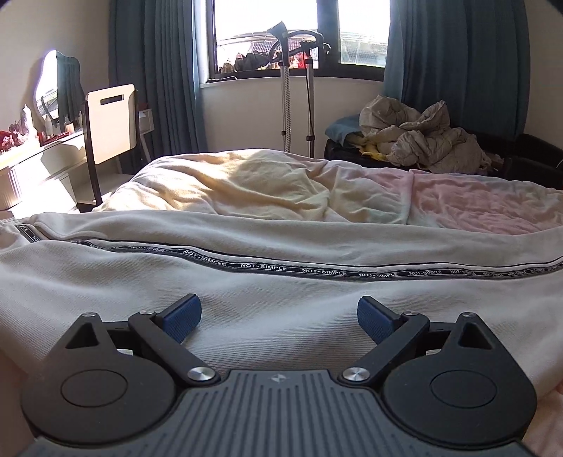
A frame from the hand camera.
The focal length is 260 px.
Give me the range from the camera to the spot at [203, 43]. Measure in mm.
1365 millimetres
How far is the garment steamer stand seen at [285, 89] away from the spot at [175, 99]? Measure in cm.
76.1 centimetres
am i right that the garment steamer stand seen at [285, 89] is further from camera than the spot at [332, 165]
Yes
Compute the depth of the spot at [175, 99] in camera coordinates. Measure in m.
1.441 metres
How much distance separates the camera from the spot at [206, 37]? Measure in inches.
54.6 inches
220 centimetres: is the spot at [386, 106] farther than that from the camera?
No
